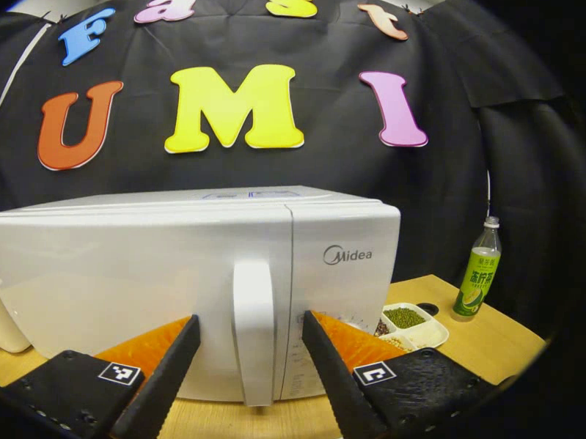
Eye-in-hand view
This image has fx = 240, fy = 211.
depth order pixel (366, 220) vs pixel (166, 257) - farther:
pixel (366, 220)
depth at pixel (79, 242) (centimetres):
9.4
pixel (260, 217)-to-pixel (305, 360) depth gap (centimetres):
2.6
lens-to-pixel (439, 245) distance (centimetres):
63.9
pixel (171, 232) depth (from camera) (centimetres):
10.7
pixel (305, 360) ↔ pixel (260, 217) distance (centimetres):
12.4
